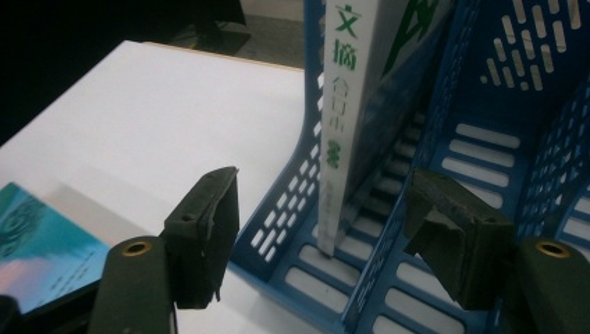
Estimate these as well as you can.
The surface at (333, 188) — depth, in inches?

It's roughly 7.7in from the lens.

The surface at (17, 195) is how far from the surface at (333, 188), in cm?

That's roughly 36.4cm.

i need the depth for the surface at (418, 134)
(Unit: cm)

Looks like 32.4cm.

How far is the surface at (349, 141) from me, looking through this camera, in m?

The surface at (349, 141) sits about 0.162m away.

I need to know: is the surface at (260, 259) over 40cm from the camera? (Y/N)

N

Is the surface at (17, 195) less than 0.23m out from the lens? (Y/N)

N

